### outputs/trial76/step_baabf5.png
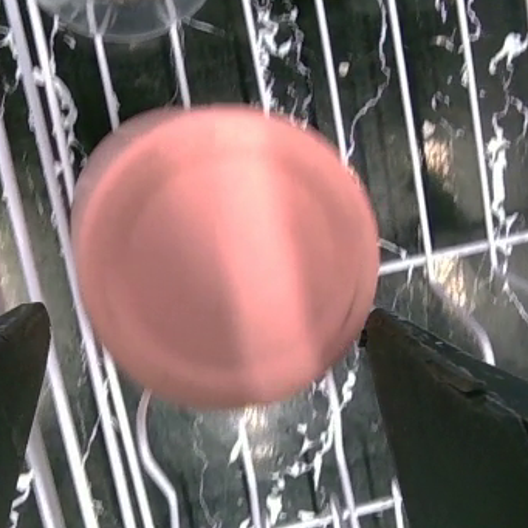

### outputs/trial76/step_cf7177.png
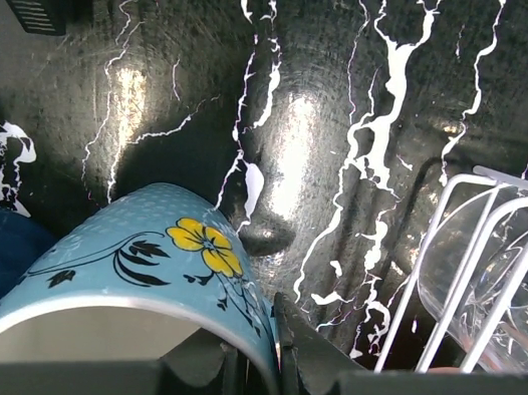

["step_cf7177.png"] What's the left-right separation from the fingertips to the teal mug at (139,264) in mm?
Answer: Roughly 29 millimetres to the left for the teal mug at (139,264).
